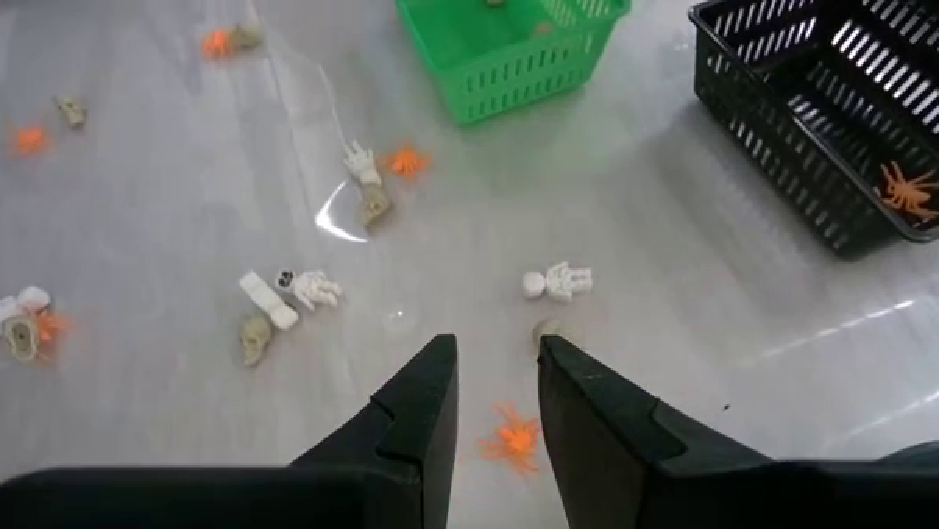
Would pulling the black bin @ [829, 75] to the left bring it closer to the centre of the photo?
yes
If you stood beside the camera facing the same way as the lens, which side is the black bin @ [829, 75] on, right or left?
right
